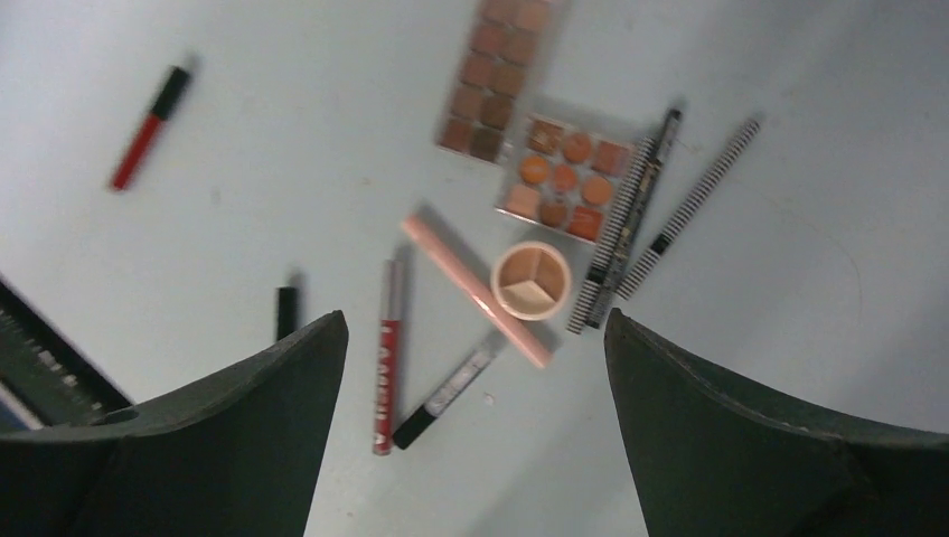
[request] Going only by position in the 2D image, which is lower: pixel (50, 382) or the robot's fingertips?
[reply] pixel (50, 382)
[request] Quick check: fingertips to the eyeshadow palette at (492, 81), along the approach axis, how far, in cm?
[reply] about 20.7 cm
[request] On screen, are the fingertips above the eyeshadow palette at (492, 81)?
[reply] no
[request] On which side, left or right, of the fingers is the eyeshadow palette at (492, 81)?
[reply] right
